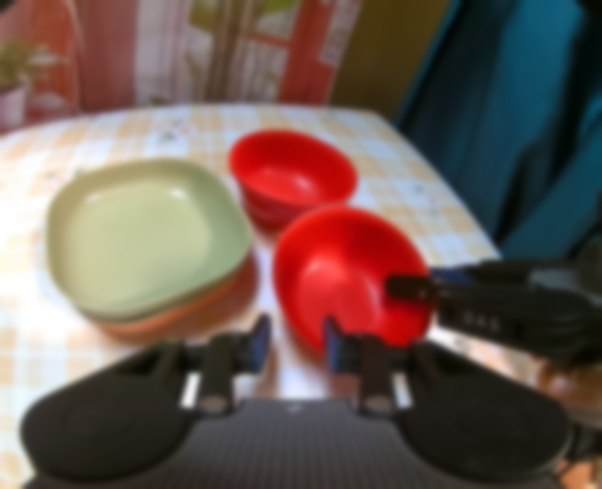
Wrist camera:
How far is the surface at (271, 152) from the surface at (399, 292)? 182 millimetres
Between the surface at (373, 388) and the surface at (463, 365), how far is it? 32 millimetres
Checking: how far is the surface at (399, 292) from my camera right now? 195 millimetres
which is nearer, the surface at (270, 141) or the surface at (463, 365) The surface at (463, 365)
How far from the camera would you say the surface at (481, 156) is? 337 millimetres
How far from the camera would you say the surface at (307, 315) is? 199 millimetres
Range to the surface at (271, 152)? 273 millimetres
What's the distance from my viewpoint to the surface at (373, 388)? 65 millimetres
